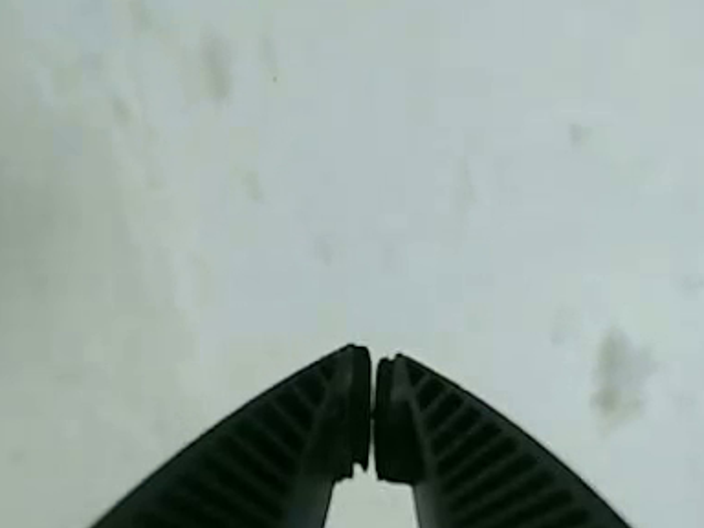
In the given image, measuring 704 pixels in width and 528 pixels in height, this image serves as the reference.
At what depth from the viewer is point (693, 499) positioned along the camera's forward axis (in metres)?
0.263

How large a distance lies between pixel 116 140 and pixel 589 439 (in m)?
0.169

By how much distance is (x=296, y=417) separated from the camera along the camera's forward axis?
121mm

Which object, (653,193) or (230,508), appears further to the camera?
(653,193)

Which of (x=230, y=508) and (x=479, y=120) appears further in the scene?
(x=479, y=120)

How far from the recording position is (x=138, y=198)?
24.1 cm

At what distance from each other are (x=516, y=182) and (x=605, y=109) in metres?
0.037

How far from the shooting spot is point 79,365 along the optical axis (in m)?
0.242

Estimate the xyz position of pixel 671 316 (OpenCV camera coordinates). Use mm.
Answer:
(103, 17, 259)

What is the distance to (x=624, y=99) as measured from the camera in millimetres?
253

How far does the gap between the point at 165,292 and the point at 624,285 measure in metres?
0.140

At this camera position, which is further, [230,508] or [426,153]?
[426,153]

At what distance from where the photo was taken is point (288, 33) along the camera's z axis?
243mm

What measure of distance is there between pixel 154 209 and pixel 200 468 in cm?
14.4

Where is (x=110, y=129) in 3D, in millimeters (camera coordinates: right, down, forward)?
(-67, -38, 239)

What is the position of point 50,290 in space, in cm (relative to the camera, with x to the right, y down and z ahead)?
(-8.4, 0.7, 24.0)

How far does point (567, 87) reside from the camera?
0.825 ft

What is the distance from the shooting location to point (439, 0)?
0.246 metres

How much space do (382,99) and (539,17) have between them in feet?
0.181

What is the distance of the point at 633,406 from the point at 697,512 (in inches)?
1.69

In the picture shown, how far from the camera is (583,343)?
0.842ft
